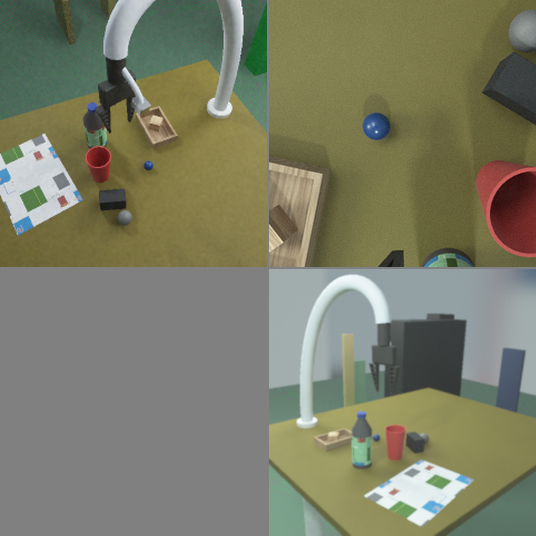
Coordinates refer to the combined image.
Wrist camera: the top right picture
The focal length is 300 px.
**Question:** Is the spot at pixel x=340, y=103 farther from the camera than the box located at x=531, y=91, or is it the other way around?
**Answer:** spot at pixel x=340, y=103

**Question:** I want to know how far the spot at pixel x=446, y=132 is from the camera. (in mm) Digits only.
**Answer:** 346

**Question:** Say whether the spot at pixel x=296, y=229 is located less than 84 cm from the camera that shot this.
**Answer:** yes

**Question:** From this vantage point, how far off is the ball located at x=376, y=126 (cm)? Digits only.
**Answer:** 32.0

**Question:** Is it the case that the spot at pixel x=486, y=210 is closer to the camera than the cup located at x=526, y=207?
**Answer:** yes

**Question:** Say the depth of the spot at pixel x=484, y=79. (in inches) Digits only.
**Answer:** 13.3

